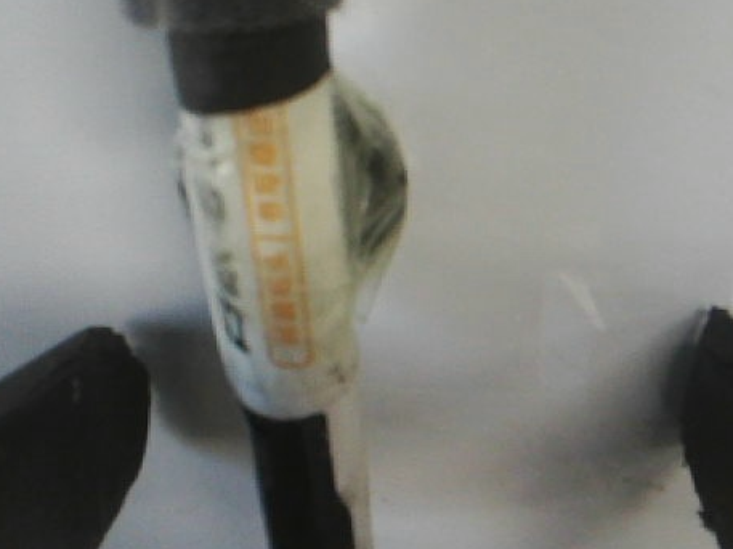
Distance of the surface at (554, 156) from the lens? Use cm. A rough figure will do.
about 11 centimeters
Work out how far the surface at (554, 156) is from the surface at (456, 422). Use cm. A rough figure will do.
about 5 centimeters
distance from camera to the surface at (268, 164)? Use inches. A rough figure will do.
about 3 inches
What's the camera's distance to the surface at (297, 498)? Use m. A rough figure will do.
about 0.10 meters
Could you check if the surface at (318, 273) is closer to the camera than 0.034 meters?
no
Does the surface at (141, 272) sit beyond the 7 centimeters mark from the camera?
yes
